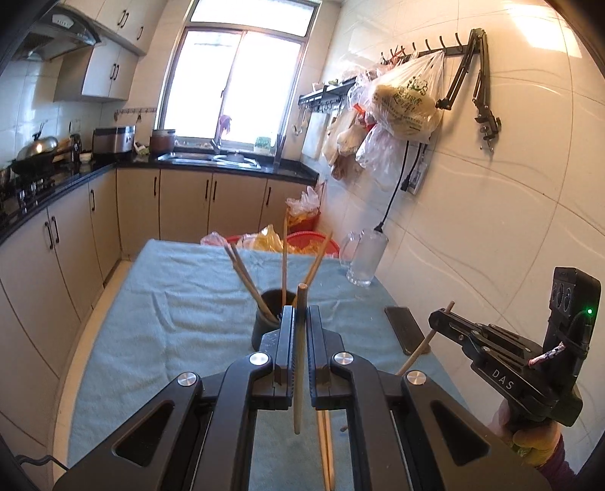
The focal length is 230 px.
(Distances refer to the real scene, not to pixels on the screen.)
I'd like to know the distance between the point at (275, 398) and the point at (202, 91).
2246 mm.

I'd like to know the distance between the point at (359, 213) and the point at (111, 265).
1667 mm.

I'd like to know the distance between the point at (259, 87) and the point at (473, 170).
1891 mm.

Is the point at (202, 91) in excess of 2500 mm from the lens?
No.

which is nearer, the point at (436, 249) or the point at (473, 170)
The point at (473, 170).

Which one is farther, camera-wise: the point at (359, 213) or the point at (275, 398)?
The point at (359, 213).

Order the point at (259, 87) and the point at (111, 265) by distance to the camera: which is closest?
The point at (111, 265).

